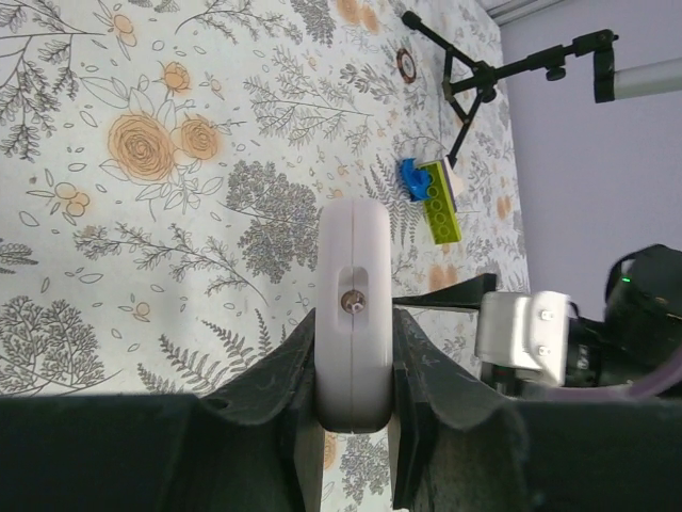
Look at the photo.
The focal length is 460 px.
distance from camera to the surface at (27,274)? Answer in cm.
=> 22.0cm from the camera.
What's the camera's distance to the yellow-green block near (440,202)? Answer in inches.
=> 20.4in or so.
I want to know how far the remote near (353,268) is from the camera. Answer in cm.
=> Looks like 10.5cm.
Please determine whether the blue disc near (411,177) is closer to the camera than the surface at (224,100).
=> no
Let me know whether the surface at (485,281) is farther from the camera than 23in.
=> no
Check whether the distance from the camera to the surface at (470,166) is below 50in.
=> yes
